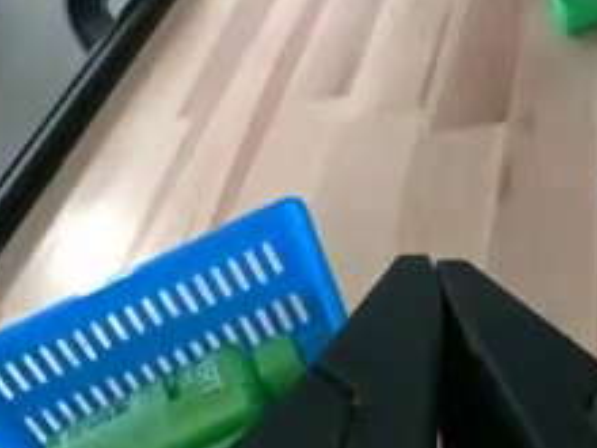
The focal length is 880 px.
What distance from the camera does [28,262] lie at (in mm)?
483

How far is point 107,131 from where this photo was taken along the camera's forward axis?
56.1 centimetres

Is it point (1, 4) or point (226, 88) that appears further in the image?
point (1, 4)

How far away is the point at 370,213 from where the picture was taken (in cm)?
40.0

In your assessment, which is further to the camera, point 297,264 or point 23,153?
point 23,153

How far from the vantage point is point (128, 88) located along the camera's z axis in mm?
598

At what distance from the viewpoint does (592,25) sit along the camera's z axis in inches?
17.01

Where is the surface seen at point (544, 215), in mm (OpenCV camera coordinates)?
(101, -3, 356)

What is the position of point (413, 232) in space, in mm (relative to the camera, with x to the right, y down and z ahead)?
(50, 3, 379)

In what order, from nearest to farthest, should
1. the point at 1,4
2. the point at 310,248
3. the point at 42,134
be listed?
the point at 310,248 → the point at 42,134 → the point at 1,4

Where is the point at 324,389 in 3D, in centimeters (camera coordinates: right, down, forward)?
(0.2, 1.3, 7.2)

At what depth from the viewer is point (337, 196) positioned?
420 mm

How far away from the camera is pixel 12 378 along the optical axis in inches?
13.45

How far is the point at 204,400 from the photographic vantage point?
31.3cm

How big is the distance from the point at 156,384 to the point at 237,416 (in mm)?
41

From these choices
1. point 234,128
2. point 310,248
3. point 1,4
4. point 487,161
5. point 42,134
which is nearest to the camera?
point 310,248

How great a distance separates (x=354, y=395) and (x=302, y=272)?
0.864ft

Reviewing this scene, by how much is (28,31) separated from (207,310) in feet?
10.975

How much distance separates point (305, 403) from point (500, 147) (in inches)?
13.56

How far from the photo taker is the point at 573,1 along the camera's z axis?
0.429 metres

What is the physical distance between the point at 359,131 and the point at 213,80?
14.7 centimetres

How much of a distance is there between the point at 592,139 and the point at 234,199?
7.08 inches

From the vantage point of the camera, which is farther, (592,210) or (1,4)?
(1,4)
